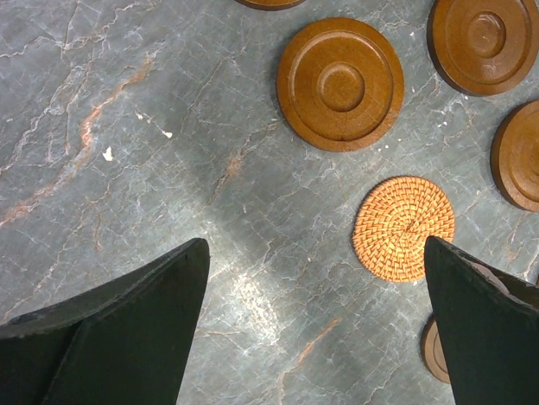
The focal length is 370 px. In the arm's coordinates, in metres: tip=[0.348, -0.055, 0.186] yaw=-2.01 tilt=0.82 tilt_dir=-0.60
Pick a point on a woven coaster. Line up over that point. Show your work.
Woven coaster: at (406, 212)
Going straight down, the gripper lands at: (281, 203)
Gap right in the image ≈ 0.113 m
Gap up in the image ≈ -0.011 m
Image right, in the arm's axes = (cos(yaw), sin(yaw)) = (cos(-2.01), sin(-2.01)) = (-0.425, -0.905)
Image up, in the arm's axes = (-sin(yaw), cos(yaw)) = (0.905, -0.425)
Move = gap right × image right + gap up × image up = 0.113 × (-0.425, -0.905) + (-0.011) × (0.905, -0.425) = (-0.058, -0.098) m
Goal = tip + move = (0.348, -0.055) + (-0.058, -0.098) = (0.290, -0.153) m
Length of the move = √((-0.058)² + (-0.098)²) = 0.114 m
Lined up before moving (within 0.02 m)? 0.114 ≥ 0.02, so no
